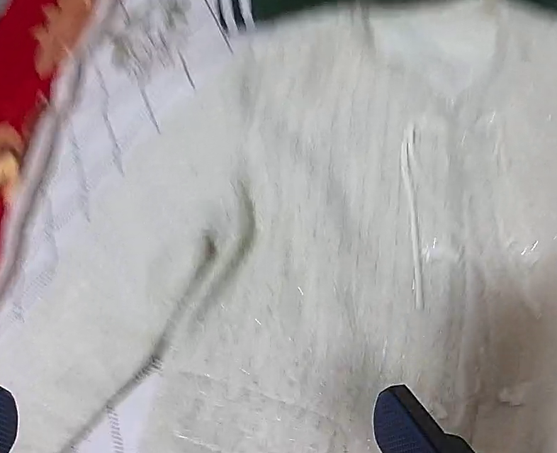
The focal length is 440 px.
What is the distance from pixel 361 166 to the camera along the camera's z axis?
369mm

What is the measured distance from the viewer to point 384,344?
31.6cm

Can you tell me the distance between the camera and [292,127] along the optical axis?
0.40 metres

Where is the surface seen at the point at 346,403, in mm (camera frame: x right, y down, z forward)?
(55, 130, 304)

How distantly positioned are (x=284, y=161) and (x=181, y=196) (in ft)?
0.34

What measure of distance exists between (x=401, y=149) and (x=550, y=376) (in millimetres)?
222

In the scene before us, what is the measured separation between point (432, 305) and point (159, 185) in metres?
0.27

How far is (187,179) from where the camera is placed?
40.8cm

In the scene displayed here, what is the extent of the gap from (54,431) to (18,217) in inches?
10.33

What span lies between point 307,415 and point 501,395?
0.15 m

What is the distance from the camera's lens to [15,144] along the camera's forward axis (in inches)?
19.77

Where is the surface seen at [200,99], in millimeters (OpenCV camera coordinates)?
(-78, -134, 435)

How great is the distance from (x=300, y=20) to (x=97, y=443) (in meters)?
0.47

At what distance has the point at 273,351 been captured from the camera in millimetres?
335

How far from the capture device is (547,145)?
32.5 cm

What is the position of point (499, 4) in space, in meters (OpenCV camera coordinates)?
(0.242, -0.231, 0.370)

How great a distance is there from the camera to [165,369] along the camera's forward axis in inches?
13.65

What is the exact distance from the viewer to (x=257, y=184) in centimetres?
38.8
